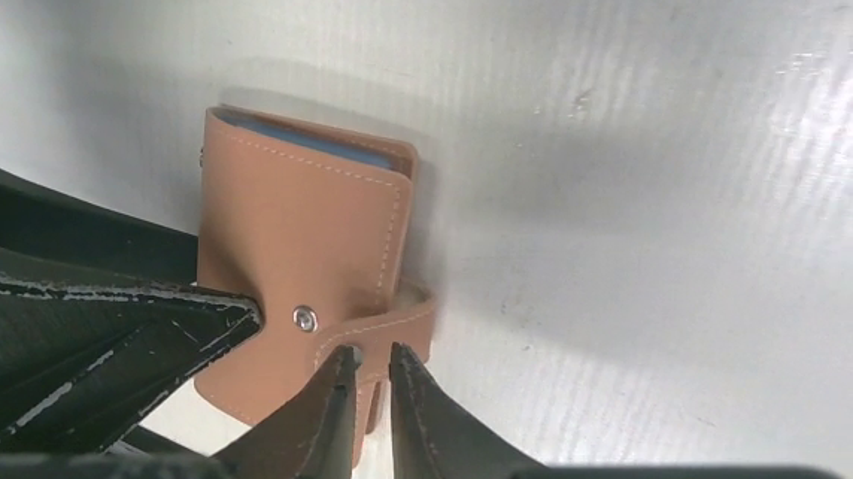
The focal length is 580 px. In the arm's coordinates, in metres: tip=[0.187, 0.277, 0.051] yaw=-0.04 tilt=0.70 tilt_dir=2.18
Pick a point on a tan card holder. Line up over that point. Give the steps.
Tan card holder: at (304, 227)
Spot straight below the gripper: (403, 330)
Gap right in the picture ≈ -0.032 m
Gap up in the picture ≈ 0.026 m
Picture right, in the arm's axes = (cos(yaw), sin(yaw)) = (cos(-0.04), sin(-0.04)) = (0.999, -0.040)
Picture up, in the arm's axes = (-sin(yaw), cos(yaw)) = (0.040, 0.999)
Move = gap right × picture right + gap up × picture up = -0.032 × (0.999, -0.040) + 0.026 × (0.040, 0.999) = (-0.031, 0.027) m
Goal = tip + move = (0.187, 0.277) + (-0.031, 0.027) = (0.156, 0.304) m
Length of the move = √((-0.031)² + 0.027²) = 0.041 m
Lined up to begin with (within 0.02 m)? 0.041 ≥ 0.02, so no
